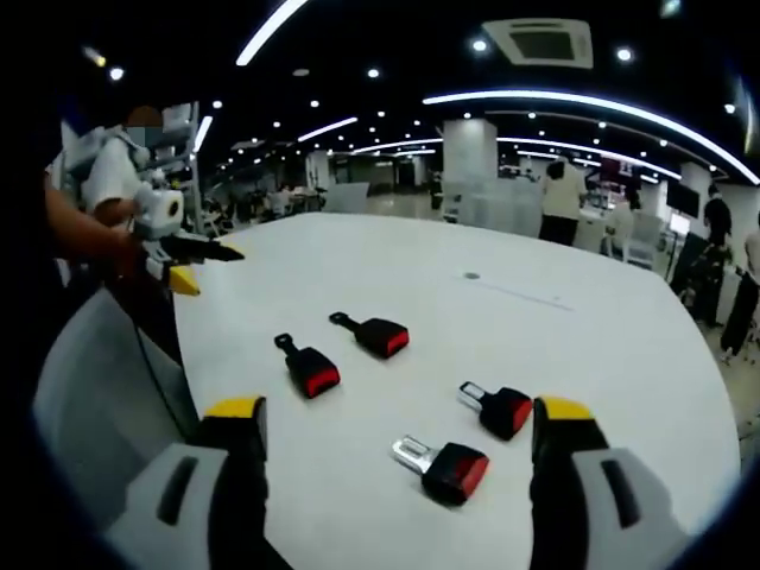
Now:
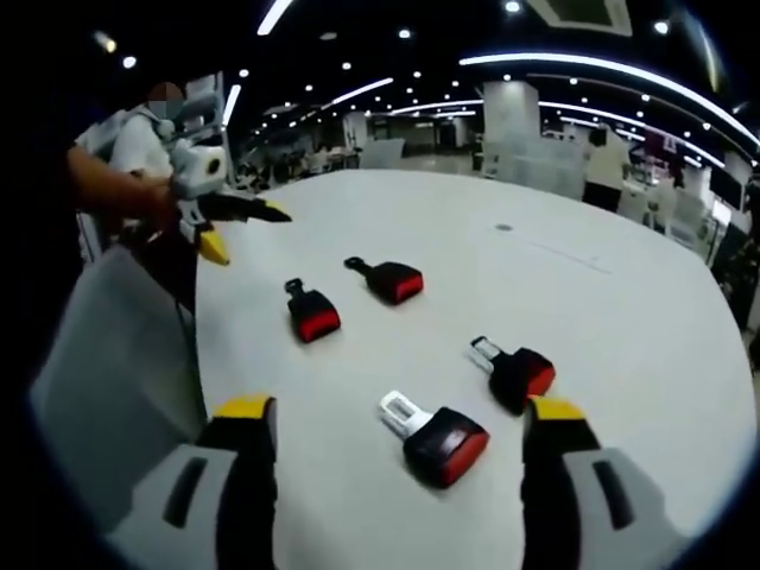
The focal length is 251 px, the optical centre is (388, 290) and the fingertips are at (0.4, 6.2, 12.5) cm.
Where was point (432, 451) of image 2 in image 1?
[445, 477]
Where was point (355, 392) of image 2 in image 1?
[365, 439]
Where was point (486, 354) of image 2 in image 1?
[474, 395]
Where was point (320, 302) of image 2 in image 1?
[318, 359]
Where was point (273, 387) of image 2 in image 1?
[283, 436]
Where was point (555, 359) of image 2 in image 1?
[530, 394]
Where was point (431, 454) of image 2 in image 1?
[445, 479]
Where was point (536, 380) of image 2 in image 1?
[518, 413]
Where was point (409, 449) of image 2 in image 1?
[427, 479]
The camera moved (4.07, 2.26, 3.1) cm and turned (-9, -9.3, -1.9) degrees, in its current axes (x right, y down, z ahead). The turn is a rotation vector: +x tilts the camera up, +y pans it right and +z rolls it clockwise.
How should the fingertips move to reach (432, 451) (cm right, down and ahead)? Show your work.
In image 1: (445, 477)
Lens distortion: too large to triangulate
Depth ≈ 13.4 cm
Right of the camera ≈ 2.8 cm
Down from the camera ≈ 10.3 cm
Offset = (right, down, depth) - fingertips = (2.8, 10.3, 13.4) - (0.4, 6.2, 12.5) = (2.4, 4.1, 0.9) cm
Between the fingers? no
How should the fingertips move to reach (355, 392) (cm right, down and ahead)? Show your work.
In image 1: (365, 439)
Lens distortion: large, but it has little effect on this depth
Without the rotation = (365, 439) rotated by (9, 9.3, 1.9) degrees = (402, 389)
Shift in x = 402 - 355 = 47 px
Pixels from centre = 402 - 388 = 14 px
Depth = (focal length · move right - pixels from centre · move ahead) / shift = (251 · 4.07 - 14 · 3.1) / 47 = (1021.57 - 43.4) / 47 = 978.17 / 47 = 20.8 cm
Right of the camera ≈ -2.9 cm
Down from the camera ≈ 9.1 cm
Offset = (right, down, depth) - fingertips = (-2.9, 9.1, 20.8) - (0.4, 6.2, 12.5) = (-3.3, 2.9, 8.3) cm
Between the fingers? no
